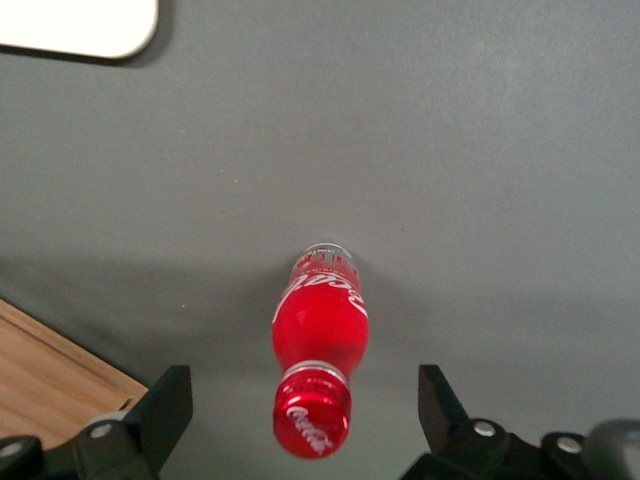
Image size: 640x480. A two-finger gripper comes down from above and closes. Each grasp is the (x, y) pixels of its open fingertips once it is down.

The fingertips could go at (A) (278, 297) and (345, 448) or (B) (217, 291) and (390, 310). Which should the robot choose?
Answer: A

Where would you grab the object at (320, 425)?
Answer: [[255, 374], [372, 379]]

